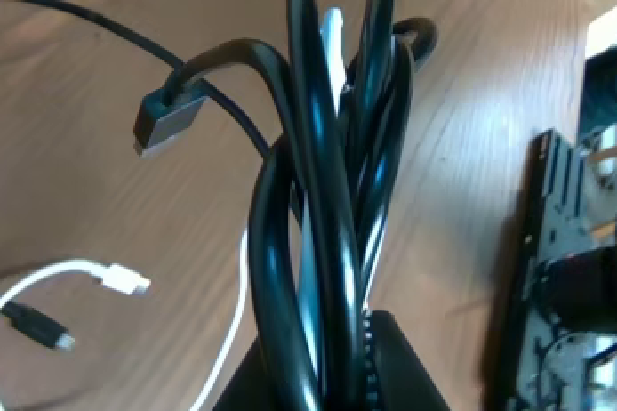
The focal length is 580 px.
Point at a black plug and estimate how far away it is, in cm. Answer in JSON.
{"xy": [32, 322], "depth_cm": 27.9}
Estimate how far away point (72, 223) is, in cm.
31.2
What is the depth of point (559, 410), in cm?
43.4
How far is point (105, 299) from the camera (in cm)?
30.6
